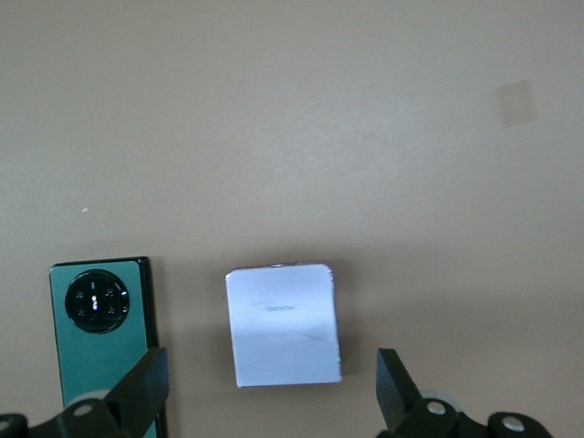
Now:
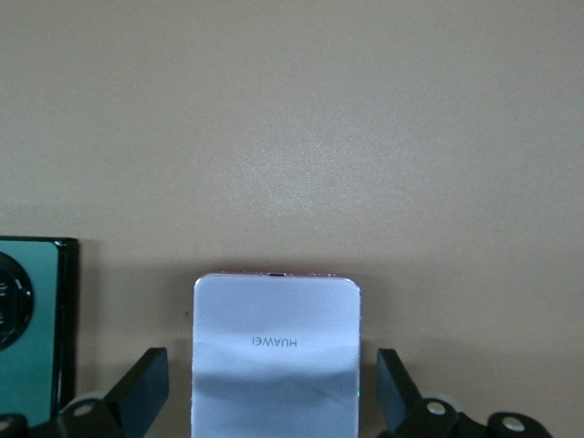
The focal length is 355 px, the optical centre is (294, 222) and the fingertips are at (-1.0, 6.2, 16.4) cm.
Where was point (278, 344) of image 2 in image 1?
[282, 309]
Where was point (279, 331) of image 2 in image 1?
[282, 301]
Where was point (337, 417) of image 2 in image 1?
[324, 350]
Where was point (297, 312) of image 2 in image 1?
[292, 288]
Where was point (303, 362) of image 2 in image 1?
[299, 319]
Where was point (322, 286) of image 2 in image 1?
[306, 271]
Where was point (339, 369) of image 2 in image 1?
[323, 321]
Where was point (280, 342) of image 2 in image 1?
[283, 308]
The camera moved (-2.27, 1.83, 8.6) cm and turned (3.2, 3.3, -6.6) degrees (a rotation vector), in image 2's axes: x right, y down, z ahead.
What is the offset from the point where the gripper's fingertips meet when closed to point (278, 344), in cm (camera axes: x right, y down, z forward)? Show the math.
Match in image 1: (282, 309)
Lens distortion: small
Without the rotation = (282, 309) rotated by (-3.2, -3.3, 6.6) degrees = (250, 328)
Parallax in x = 250 - 278 = -28 px
Pixels from centre = 250 - 294 = -44 px
Depth = (focal length * move right - pixels from centre * move ahead) / parallax = (355 * (-2.27) - (-44) * 8.6) / (-28) = (-805.85 - (-378.4)) / (-28) = -427.45 / (-28) = 15.3 cm
Right of the camera = (x - centre x) * depth / focal length = (278 - 294) * 15.3 / 355 = -0.7 cm
Down from the camera = (y - centre y) * depth / focal length = (344 - 222) * 15.3 / 355 = 5.3 cm
From the fingertips = (right, down, depth) - fingertips = (-0.7, 5.3, 15.3) - (-1.0, 6.2, 16.4) = (0.3, -0.9, -1.1) cm
Would the fingertips close on that exact spot? maybe
